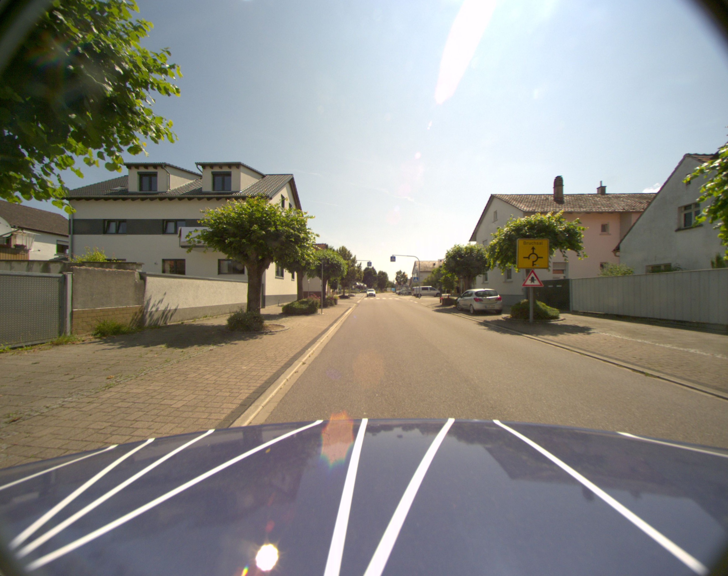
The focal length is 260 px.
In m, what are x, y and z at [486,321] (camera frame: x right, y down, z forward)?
(5.78, 1.47, 12.23)

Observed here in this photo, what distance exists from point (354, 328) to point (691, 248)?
14.6 meters

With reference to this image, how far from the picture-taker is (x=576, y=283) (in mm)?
13524

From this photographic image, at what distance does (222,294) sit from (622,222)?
1021 inches

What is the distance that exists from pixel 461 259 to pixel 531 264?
27.2 ft

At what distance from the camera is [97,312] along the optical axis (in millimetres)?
6887

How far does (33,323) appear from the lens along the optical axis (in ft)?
18.5

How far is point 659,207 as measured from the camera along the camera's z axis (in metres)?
12.0

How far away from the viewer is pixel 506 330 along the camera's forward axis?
32.0 feet

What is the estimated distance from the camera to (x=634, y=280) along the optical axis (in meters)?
10.5

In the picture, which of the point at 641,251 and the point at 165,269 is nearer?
the point at 641,251

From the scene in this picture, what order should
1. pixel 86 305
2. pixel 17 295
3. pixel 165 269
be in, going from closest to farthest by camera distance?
pixel 17 295
pixel 86 305
pixel 165 269

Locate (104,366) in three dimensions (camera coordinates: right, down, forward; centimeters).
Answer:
(-514, 148, 505)

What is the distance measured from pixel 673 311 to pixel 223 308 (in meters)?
18.5

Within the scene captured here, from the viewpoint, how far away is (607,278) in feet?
38.4

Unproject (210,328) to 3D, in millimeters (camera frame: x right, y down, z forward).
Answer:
(-5888, 1414, 9728)

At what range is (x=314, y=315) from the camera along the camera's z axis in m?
14.5

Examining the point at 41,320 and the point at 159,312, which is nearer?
the point at 41,320

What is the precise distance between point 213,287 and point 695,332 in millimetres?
17989

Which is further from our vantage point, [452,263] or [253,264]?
[452,263]

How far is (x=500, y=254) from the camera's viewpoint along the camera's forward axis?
41.0 ft

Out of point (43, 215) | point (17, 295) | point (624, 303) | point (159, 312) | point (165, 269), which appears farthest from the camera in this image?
point (165, 269)

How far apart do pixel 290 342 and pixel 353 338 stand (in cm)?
207
